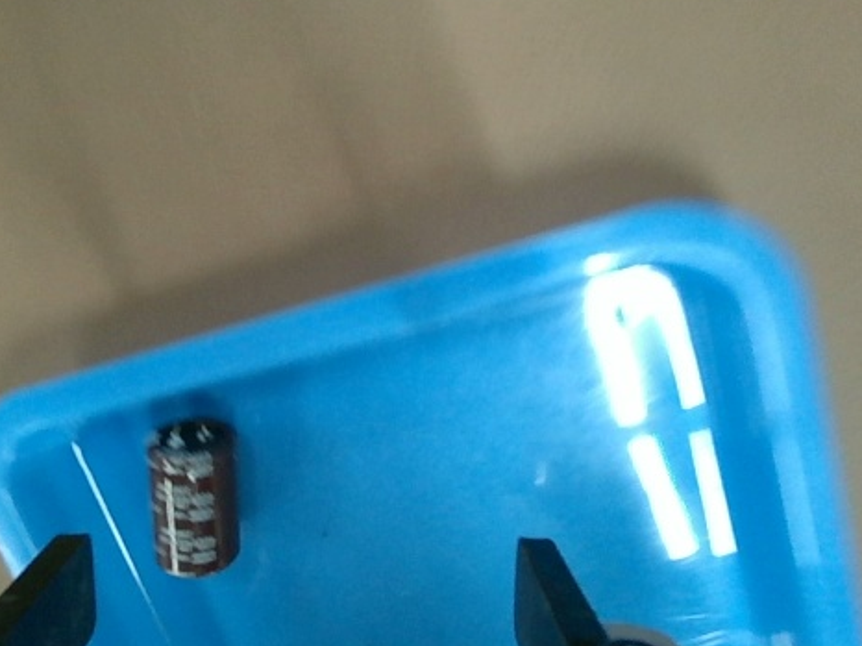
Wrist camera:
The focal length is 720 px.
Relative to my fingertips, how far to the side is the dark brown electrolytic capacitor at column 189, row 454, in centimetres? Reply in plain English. The left/right gap between the gripper fingers and the dark brown electrolytic capacitor at column 189, row 454 measures 4 centimetres to the left.
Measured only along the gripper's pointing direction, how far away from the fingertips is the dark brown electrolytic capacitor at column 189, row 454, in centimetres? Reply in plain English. Moving straight along its axis, the tool tip reaches the level of the dark brown electrolytic capacitor at column 189, row 454 after 6 centimetres.
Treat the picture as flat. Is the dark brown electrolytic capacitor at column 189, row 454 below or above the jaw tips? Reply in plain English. The dark brown electrolytic capacitor at column 189, row 454 appears above the jaw tips in the picture.
